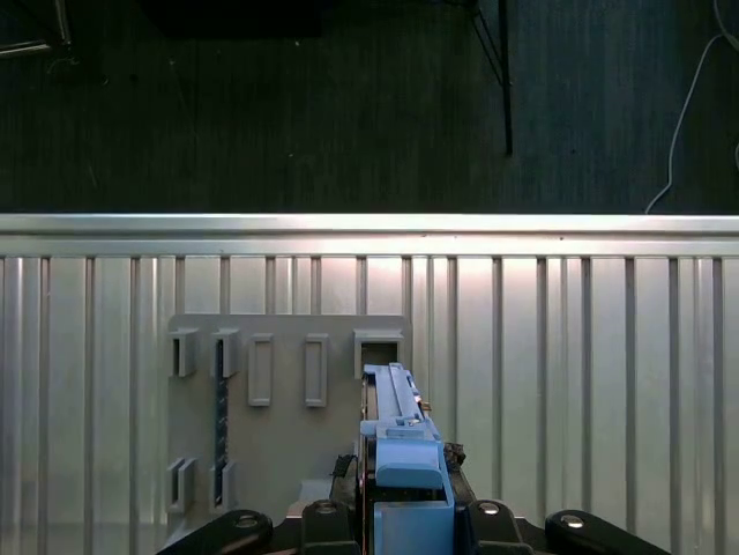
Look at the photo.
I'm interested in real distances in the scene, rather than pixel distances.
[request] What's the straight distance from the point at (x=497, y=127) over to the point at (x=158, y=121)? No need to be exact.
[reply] Just about 3 ft.
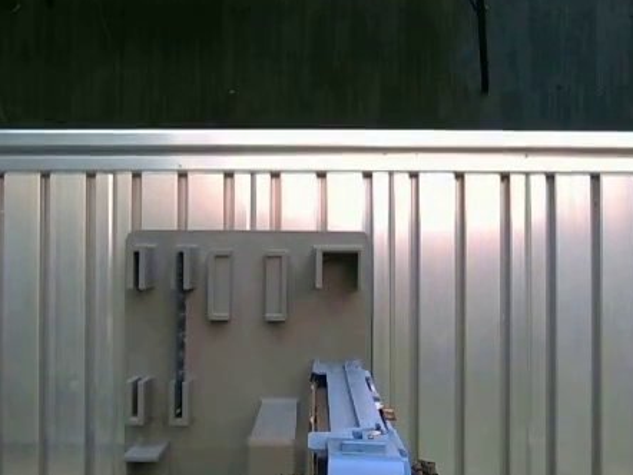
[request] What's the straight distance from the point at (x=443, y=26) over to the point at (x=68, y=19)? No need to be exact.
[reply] Just about 3 ft.
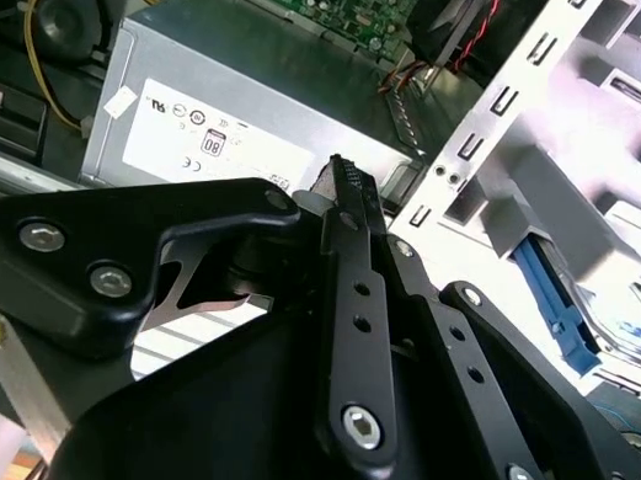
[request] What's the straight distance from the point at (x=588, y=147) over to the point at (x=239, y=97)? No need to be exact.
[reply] Just about 1 ft.
